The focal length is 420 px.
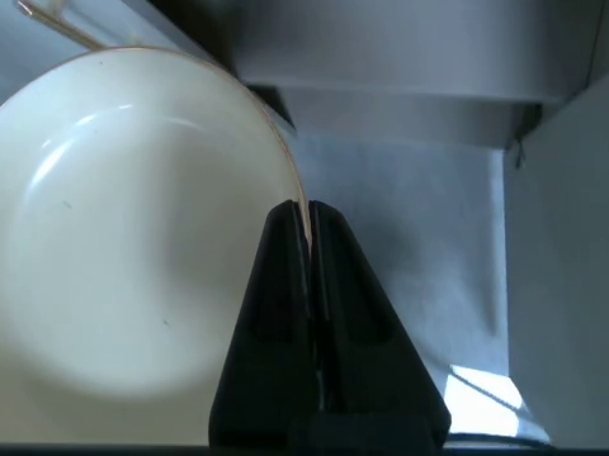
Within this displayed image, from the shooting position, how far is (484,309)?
0.850 m

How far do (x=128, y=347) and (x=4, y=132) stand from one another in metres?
0.098

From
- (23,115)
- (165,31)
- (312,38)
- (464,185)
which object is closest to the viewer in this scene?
(23,115)

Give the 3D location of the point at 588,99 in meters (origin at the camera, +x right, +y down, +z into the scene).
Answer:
(0.235, -0.108, 0.365)

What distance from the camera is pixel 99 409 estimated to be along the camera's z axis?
159 mm

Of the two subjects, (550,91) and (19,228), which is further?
(550,91)

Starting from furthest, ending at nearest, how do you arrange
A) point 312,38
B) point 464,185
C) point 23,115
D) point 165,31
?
1. point 464,185
2. point 312,38
3. point 165,31
4. point 23,115

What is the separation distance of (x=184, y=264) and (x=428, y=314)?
79.0 centimetres

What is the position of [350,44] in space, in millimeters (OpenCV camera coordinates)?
(56, -223, 512)

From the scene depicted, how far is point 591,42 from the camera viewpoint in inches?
17.52

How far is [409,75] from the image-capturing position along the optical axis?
497mm

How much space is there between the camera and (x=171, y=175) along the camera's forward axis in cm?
16.7

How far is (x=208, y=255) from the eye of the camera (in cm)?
16.3

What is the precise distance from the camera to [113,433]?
15.4cm

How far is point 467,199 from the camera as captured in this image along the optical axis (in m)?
0.852

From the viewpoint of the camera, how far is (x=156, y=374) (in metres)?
0.164

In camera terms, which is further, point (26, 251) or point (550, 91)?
point (550, 91)

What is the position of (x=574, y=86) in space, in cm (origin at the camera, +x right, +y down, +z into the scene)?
(27.5, -14.5, 44.8)

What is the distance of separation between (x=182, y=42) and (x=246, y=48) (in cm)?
13.4

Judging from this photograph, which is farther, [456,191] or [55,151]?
[456,191]

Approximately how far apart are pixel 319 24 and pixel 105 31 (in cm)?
27.0

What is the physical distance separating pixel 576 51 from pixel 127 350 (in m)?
0.505

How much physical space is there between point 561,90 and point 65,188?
0.478 m
